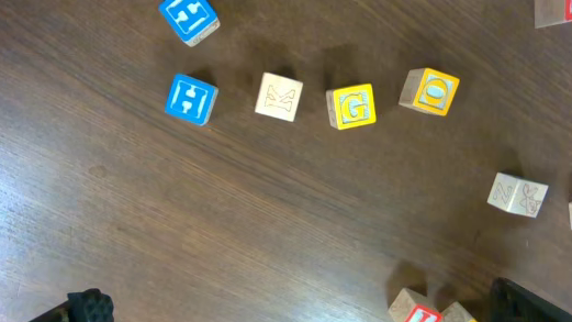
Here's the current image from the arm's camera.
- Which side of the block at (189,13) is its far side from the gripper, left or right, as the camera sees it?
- Left.
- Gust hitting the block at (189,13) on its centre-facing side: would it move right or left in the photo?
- Left.
